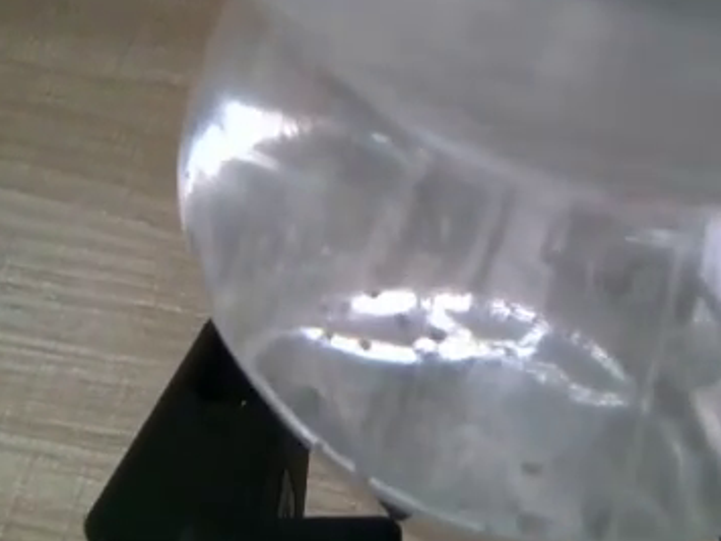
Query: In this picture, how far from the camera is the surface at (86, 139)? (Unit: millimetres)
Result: roughly 224 mm
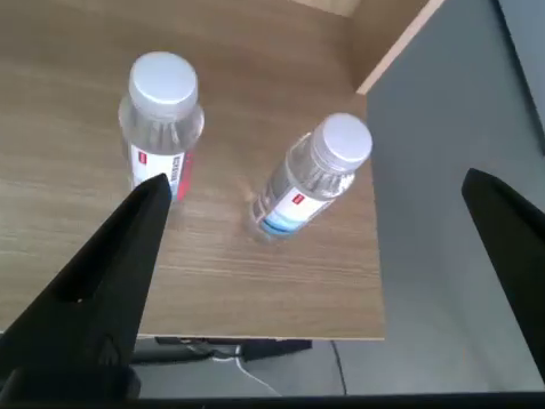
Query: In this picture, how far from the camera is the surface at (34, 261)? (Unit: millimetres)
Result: roughly 349 mm
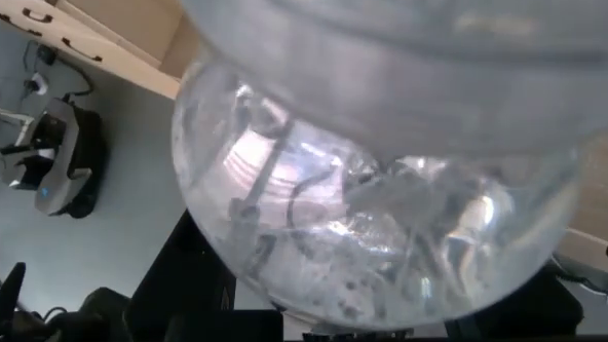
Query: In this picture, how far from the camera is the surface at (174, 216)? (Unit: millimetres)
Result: roughly 1556 mm
